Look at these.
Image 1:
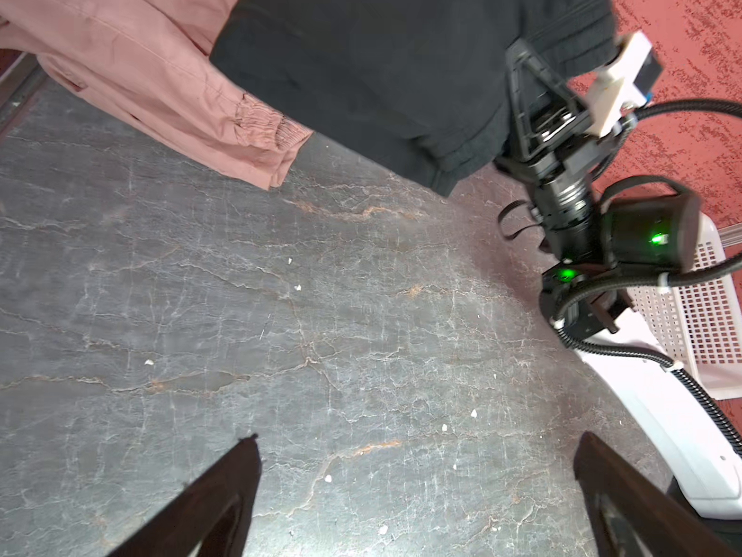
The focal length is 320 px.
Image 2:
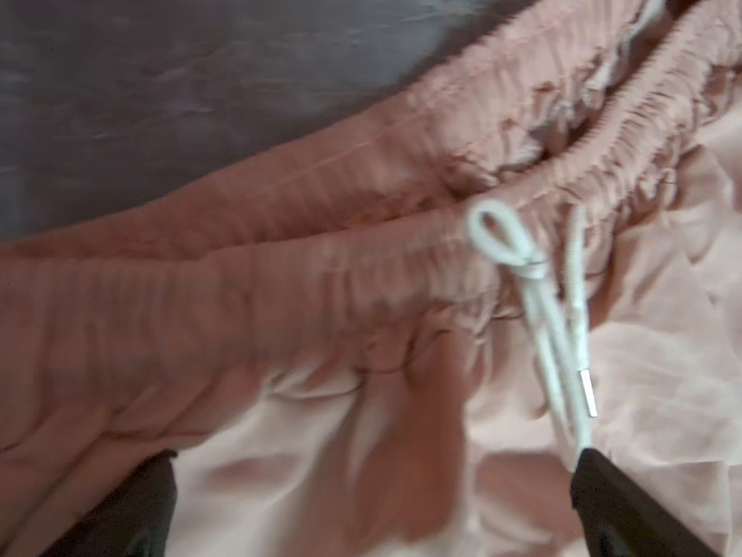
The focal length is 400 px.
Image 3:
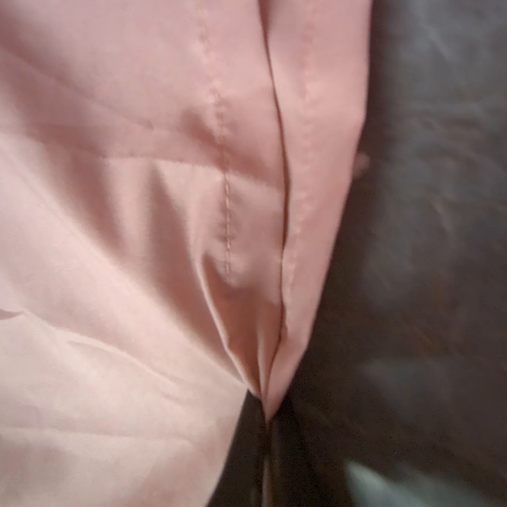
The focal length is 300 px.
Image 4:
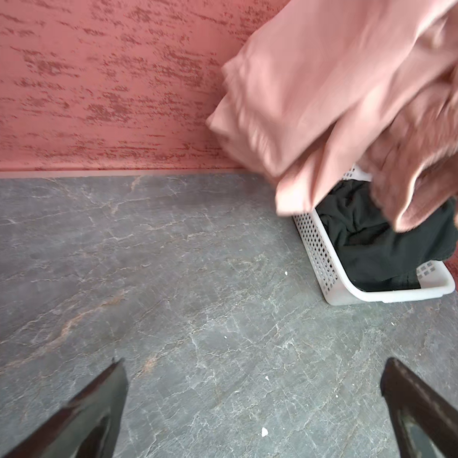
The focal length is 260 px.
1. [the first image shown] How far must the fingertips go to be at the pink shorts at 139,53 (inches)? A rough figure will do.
15
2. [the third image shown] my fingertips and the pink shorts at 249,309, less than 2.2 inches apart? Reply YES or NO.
YES
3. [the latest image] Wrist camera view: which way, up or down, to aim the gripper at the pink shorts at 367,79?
up
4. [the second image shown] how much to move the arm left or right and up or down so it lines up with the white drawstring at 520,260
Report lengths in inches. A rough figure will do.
right by 2; up by 1
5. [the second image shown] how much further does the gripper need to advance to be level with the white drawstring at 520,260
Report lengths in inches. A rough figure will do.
2
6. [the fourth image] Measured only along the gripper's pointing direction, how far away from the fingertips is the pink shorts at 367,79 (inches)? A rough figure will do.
7
